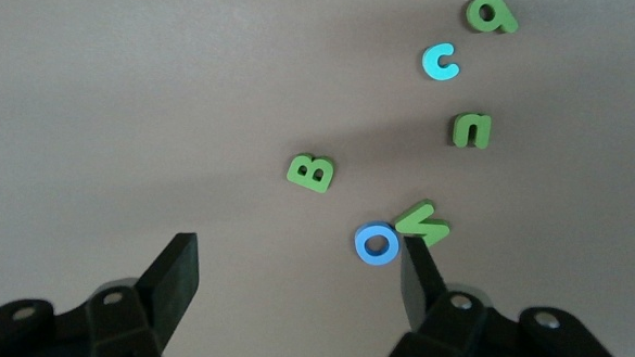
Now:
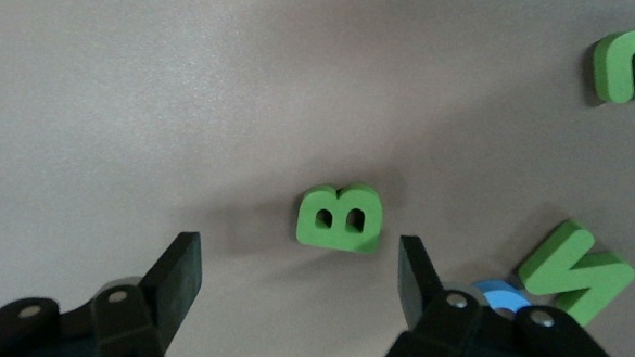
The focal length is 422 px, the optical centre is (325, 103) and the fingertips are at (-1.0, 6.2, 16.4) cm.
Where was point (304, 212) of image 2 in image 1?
[293, 164]
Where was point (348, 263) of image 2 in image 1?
[310, 195]
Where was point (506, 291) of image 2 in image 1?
[386, 228]
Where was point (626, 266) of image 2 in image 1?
[446, 227]
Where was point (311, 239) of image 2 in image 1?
[294, 179]
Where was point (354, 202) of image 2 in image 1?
[320, 165]
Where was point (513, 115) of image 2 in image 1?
[410, 140]
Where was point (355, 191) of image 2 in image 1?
[322, 160]
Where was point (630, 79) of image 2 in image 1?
[466, 136]
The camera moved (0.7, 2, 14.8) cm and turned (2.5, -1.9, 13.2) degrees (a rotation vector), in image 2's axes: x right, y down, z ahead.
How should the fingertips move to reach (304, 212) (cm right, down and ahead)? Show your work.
In image 1: (293, 164)
Lens distortion: small
Without the rotation = (293, 164) rotated by (-2.5, 1.9, -13.2) degrees = (324, 187)
Parallax in y = 187 − 212 = -25 px
Pixels from centre = 187 − 103 = 84 px
Depth = (focal length × move down − pixels from centre × move ahead) ÷ parallax = (422 × 2 − 84 × 14.8) ÷ (-25) = (844 − 1243.2) ÷ (-25) = -399.2 ÷ (-25) = 16.0 cm
Right of the camera = (x − centre x) × depth ÷ focal length = (304 − 325) × 16.0 ÷ 422 = -0.8 cm
Down from the camera = (y − centre y) × depth ÷ focal length = (212 − 103) × 16.0 ÷ 422 = 4.1 cm
From the fingertips = (right, down, depth) − fingertips = (-0.8, 4.1, 16.0) − (-1.0, 6.2, 16.4) = (0.2, -2.1, -0.4) cm
Would the fingertips close on that exact spot? no
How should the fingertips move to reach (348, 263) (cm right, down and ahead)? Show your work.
In image 1: (310, 195)
Lens distortion: small
Without the rotation = (310, 195) rotated by (-2.5, 1.9, -13.2) degrees = (348, 214)
Parallax in y = 214 − 263 = -49 px
Pixels from centre = 214 − 103 = 111 px
Depth = (focal length × move down − pixels from centre × move ahead) ÷ parallax = (422 × 2 − 111 × 14.8) ÷ (-49) = (844 − 1642.8) ÷ (-49) = -798.8 ÷ (-49) = 16.3 cm
Right of the camera = (x − centre x) × depth ÷ focal length = (348 − 325) × 16.3 ÷ 422 = 0.9 cm
Down from the camera = (y − centre y) × depth ÷ focal length = (263 − 103) × 16.3 ÷ 422 = 6.2 cm
From the fingertips = (right, down, depth) − fingertips = (0.9, 6.2, 16.3) − (-1.0, 6.2, 16.4) = (1.9, 0.0, -0.1) cm
Would the fingertips close on that exact spot? yes
